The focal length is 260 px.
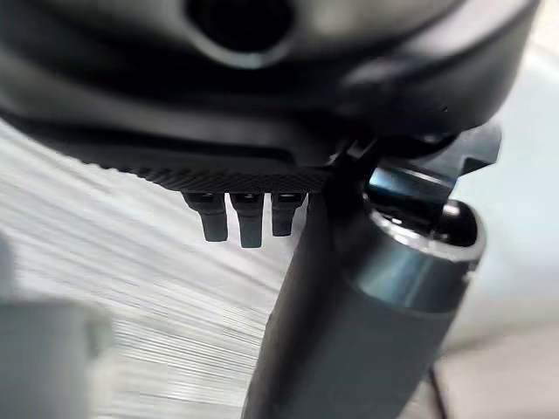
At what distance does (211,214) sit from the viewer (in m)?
0.14

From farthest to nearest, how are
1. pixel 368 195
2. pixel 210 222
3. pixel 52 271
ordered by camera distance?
pixel 52 271 > pixel 210 222 > pixel 368 195

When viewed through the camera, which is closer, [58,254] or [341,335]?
[341,335]

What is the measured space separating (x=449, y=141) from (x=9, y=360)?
1.152 feet

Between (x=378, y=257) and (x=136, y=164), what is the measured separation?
5.9cm

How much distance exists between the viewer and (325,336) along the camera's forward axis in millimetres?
65

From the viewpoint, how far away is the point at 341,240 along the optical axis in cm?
5.8

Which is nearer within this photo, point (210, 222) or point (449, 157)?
point (449, 157)

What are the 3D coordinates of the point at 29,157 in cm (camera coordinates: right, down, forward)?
(-27.8, -6.6, 27.7)

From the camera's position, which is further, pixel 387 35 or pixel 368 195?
pixel 368 195

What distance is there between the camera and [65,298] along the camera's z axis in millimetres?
265

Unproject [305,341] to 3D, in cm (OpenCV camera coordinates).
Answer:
(0.3, 3.2, 7.0)

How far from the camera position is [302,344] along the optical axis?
0.07 metres

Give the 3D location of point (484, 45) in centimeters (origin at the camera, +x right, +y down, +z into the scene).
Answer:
(3.2, -2.9, 4.4)

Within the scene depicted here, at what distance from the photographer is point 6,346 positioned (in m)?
0.22

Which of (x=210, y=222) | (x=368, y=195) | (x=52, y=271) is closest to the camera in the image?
(x=368, y=195)

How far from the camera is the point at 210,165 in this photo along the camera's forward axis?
6.5 centimetres

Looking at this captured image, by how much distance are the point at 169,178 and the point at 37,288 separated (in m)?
0.29

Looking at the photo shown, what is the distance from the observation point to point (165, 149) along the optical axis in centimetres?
5.8

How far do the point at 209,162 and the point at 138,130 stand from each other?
0.01 m

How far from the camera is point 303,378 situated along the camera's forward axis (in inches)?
2.85
